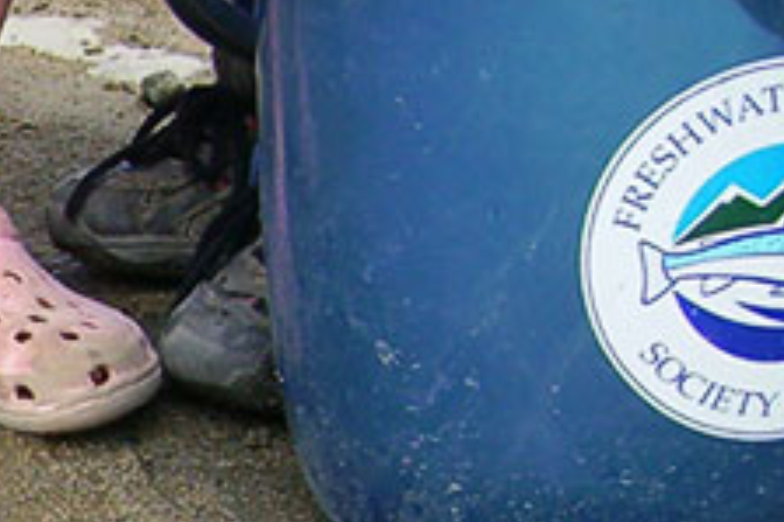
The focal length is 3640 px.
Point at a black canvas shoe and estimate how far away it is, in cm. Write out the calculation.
Pixel: (159, 187)
Edge pixels: (78, 257), (250, 106)
Size in the image = sqrt((250 - 78)^2 + (257 - 106)^2) = 229 px
True size: about 11.2 cm
Distance = focal length * true size / size in the image = 3640 * 11.2 / 229 = 178.0 cm
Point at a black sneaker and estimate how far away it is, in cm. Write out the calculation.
Pixel: (225, 317)
Edge pixels: (225, 404), (236, 190)
Size in the image = sqrt((236 - 225)^2 + (404 - 190)^2) = 214 px
True size: about 9.5 cm
Distance = focal length * true size / size in the image = 3640 * 9.5 / 214 = 161.6 cm
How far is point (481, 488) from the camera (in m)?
1.430
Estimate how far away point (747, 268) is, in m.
1.371
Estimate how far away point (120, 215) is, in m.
1.777
